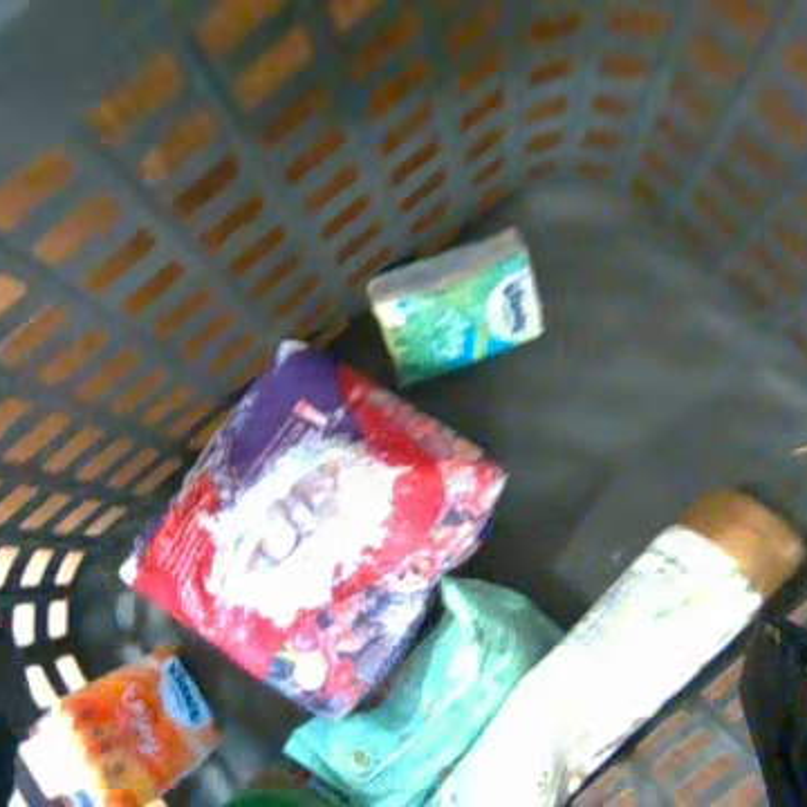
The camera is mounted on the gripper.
With col = 1 - int(2 * x / width), which index would the orange packet at x=126, y=736 get, column 0 or column 1?
A) column 1 B) column 0
A) column 1
Scanning the photo bottom row first and moving up, which gets encountered earlier, the orange packet at x=126, y=736 or the small green packet at x=456, y=303?
A) the orange packet B) the small green packet
A) the orange packet
Nudging the orange packet at x=126, y=736 sideways with fingers on its left side in the camera's view: away from the gripper or toward the gripper?
A) away from the gripper B) toward the gripper
B) toward the gripper
